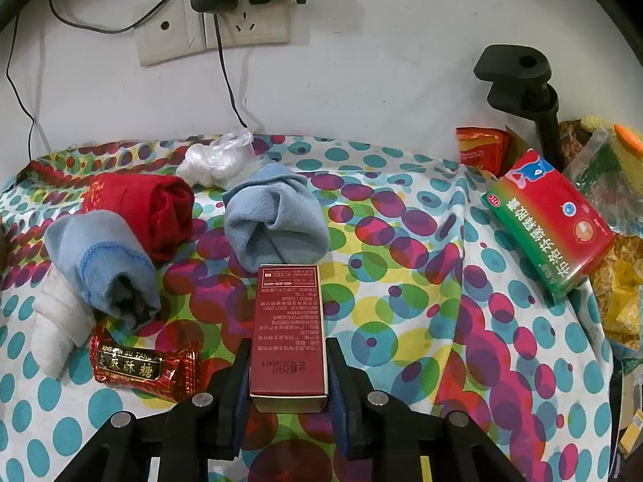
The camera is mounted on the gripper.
(1) Hey, how wide's the slim dark red box seen at 289,331 in centimetres? Say it as you would aloud.
Solution: Three centimetres.
(2) Which one is more distant from the lens: the spotty cloth seen at 414,340 or the slim dark red box seen at 289,331?
Solution: The spotty cloth.
